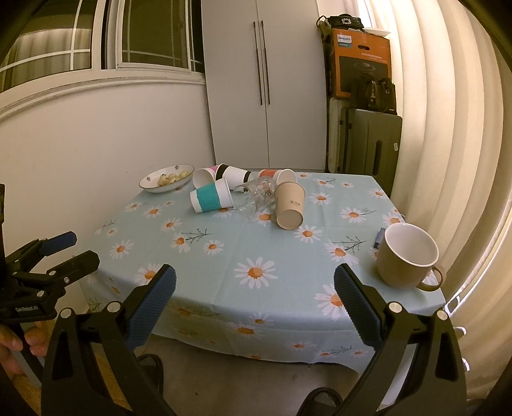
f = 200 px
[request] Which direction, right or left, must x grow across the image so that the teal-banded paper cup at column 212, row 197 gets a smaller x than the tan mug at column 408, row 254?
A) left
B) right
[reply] B
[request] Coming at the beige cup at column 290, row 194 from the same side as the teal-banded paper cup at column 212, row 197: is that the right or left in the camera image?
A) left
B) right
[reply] A
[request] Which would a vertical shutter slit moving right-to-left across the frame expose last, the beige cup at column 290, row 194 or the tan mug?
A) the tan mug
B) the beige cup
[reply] B
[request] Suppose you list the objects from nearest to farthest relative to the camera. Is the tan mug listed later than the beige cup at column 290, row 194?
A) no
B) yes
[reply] A
